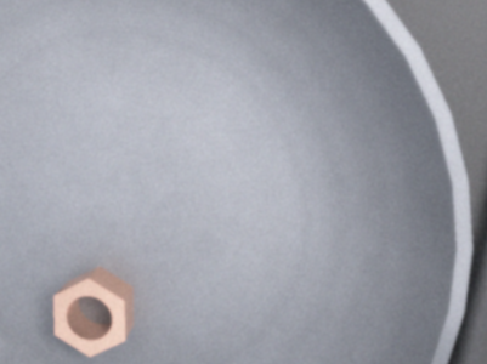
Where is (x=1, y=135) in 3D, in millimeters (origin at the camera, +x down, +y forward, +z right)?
(-13, 166, -65)

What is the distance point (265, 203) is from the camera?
16.4cm

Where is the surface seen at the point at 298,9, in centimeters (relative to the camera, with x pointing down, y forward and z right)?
(-3.7, 13.7, 1.2)

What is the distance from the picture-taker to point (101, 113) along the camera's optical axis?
0.533 ft

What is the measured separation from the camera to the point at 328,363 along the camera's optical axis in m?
0.158

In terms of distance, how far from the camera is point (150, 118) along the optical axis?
16.2 cm

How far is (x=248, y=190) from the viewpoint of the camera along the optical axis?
16.4cm

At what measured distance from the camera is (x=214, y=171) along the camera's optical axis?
0.164m

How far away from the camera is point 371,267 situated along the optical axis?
152 millimetres

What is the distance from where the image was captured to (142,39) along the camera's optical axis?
0.156m

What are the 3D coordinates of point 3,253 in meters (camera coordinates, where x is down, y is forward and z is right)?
(0.020, 0.173, -0.067)

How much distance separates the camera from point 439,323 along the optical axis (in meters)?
0.136
